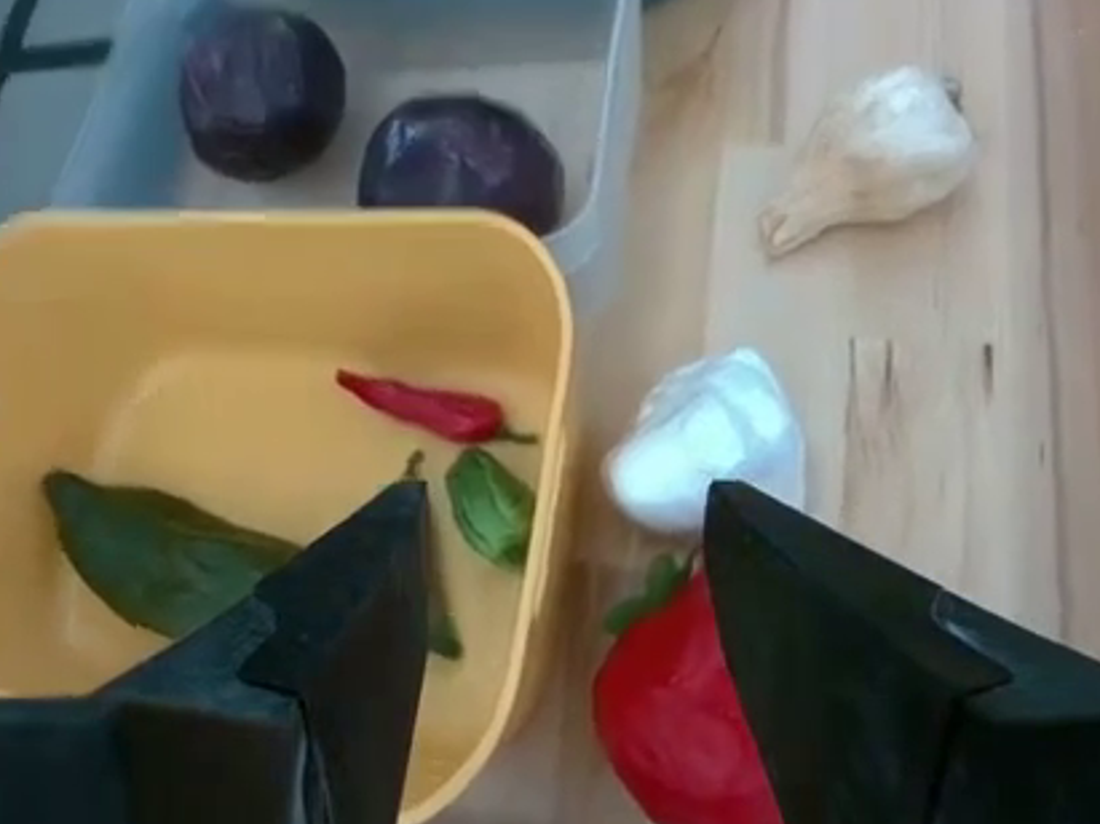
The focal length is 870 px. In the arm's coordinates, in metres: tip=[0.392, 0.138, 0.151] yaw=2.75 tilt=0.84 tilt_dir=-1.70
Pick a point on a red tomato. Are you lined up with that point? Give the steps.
Red tomato: pixel (667, 704)
Where the gripper would land if it went straight down: (659, 643)
Gap right in the picture: about 0.001 m
Gap up in the picture: about -0.013 m
Picture right, in the arm's axes = (cos(yaw), sin(yaw)) = (cos(2.75), sin(2.75)) = (-0.924, 0.382)
Picture up, in the arm's axes = (-sin(yaw), cos(yaw)) = (-0.382, -0.924)
Move = gap right * picture right + gap up * picture up = 0.001 * (-0.924, 0.382) + (-0.013) * (-0.382, -0.924) = (0.004, 0.012) m
Target = tip + move = (0.392, 0.138) + (0.004, 0.012) = (0.396, 0.150) m
Distance to move = sqrt(0.004^2 + 0.012^2) = 0.013 m
Lined up (within 0.02 m)? 0.013 < 0.02, so yes
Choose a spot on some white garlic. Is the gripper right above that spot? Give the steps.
White garlic: pixel (887, 156)
Where the gripper would land if it went straight down: (659, 643)
Gap right in the picture: about 0.075 m
Gap up in the picture: about 0.134 m
Picture right, in the arm's axes = (cos(yaw), sin(yaw)) = (cos(2.75), sin(2.75)) = (-0.924, 0.382)
Picture up, in the arm's axes = (-sin(yaw), cos(yaw)) = (-0.382, -0.924)
Move = gap right * picture right + gap up * picture up = 0.075 * (-0.924, 0.382) + 0.134 * (-0.382, -0.924) = (-0.120, -0.095) m
Target = tip + move = (0.392, 0.138) + (-0.120, -0.095) = (0.272, 0.043) m
Distance to move = sqrt((-0.120)^2 + (-0.095)^2) = 0.153 m
Lined up (within 0.02 m)? 0.153 >= 0.02, so no
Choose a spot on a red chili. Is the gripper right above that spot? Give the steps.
Red chili: pixel (459, 416)
Where the gripper would land if it went straight down: (659, 643)
Gap right in the picture: about -0.062 m
Gap up in the picture: about 0.080 m
Picture right, in the arm's axes = (cos(yaw), sin(yaw)) = (cos(2.75), sin(2.75)) = (-0.924, 0.382)
Picture up, in the arm's axes = (-sin(yaw), cos(yaw)) = (-0.382, -0.924)
Move = gap right * picture right + gap up * picture up = -0.062 * (-0.924, 0.382) + 0.080 * (-0.382, -0.924) = (0.027, -0.098) m
Target = tip + move = (0.392, 0.138) + (0.027, -0.098) = (0.419, 0.040) m
Distance to move = sqrt(0.027^2 + (-0.098)^2) = 0.102 m
Lined up (within 0.02 m)? 0.102 >= 0.02, so no
